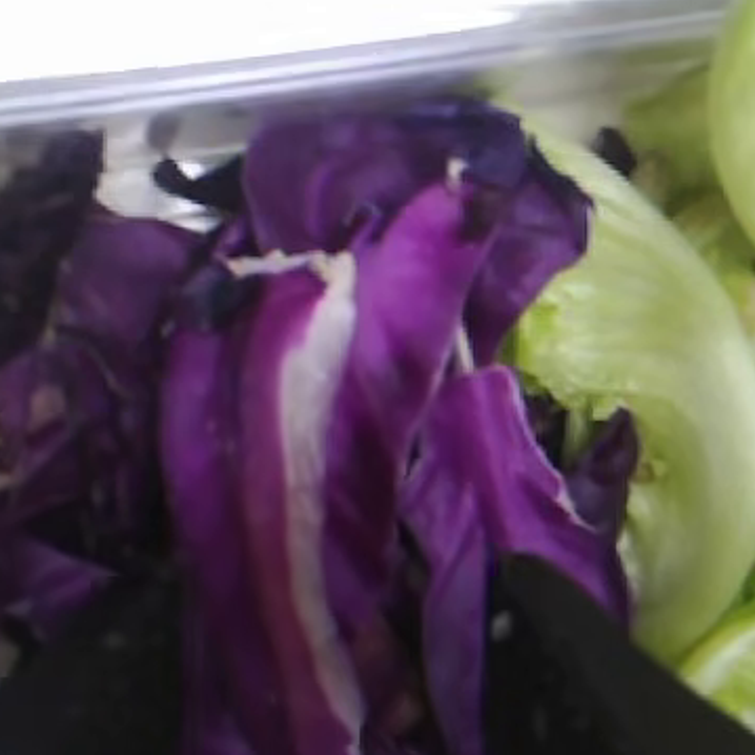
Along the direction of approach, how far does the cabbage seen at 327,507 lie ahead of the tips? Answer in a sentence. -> The remaining forward travel before the fingers are even with the cabbage seen at 327,507 is 1.9 centimetres.
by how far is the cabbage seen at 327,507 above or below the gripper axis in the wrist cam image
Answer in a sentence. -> On the wrist cam picture, the cabbage seen at 327,507 is away from where the fingers aim, vertically, by 0.6 centimetres up.
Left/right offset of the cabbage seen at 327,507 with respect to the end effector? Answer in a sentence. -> Measured left/right from the fingertips, the cabbage seen at 327,507 sits 0.1 centimetres left.
